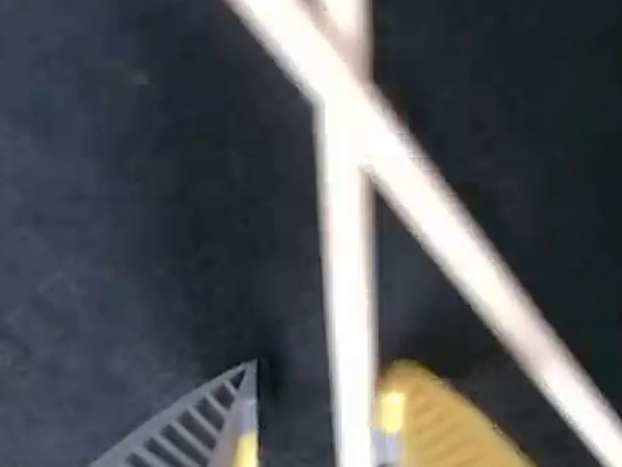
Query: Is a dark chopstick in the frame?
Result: no
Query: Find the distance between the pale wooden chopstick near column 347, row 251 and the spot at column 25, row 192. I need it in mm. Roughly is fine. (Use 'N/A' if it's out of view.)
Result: around 45 mm
